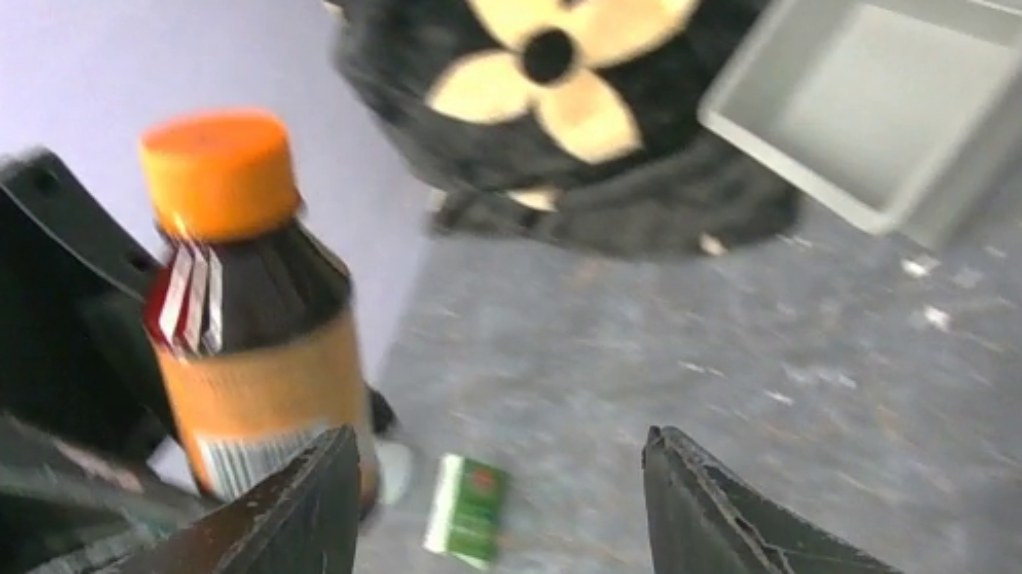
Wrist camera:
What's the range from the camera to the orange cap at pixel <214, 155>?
Approx. 16.6 cm.
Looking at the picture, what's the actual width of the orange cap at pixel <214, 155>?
Approx. 2.7 cm.
